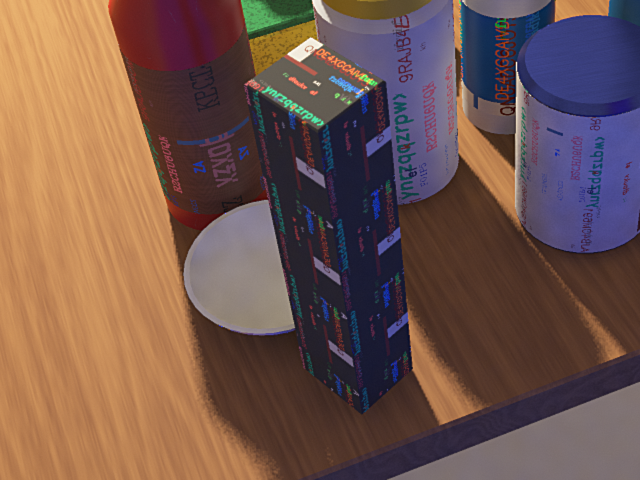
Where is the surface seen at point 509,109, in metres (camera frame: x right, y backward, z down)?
(0.110, -0.714, -0.076)

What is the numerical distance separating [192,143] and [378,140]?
180 millimetres

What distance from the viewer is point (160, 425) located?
2.038 feet

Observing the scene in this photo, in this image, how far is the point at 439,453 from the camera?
0.62 meters

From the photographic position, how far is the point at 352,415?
2.009ft

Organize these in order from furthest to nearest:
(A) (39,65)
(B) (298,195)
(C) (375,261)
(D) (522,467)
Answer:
(D) (522,467) → (A) (39,65) → (C) (375,261) → (B) (298,195)

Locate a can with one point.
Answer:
(579, 134)

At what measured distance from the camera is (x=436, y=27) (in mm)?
611

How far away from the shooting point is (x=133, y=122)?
772 millimetres

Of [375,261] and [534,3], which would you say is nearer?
[375,261]

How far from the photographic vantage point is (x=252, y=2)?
30.49 inches

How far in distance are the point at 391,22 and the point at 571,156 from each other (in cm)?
11.1

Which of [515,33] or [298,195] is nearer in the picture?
[298,195]

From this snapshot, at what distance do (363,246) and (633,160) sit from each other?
0.541ft

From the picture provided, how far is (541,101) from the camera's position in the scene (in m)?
0.59

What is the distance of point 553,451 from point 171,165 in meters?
0.96

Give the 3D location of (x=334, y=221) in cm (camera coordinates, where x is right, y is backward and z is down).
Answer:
(0.6, -50.3, -0.8)

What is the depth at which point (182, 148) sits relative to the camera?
65.4cm
